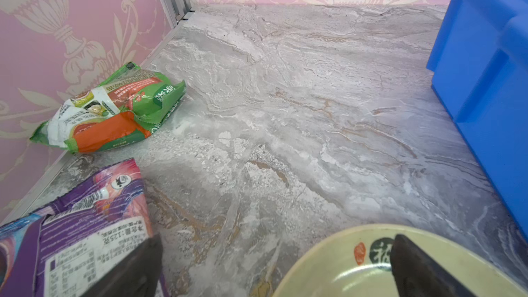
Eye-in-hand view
Q1. How far left or right, up or down, and forward or back must the fingertips move to reach the cream plate @ (335,290)? I need it in m. Positive means right and down and forward.
A1. [0.034, 0.052, 0.014]

Q2. Which one, up or down in the camera frame, makes the tool point straight at the blue bin @ (522,61)?
A2. up

Q3. how far forward must the claw go to be level with the blue bin @ (522,61)
I need it in m.
A3. 0.052

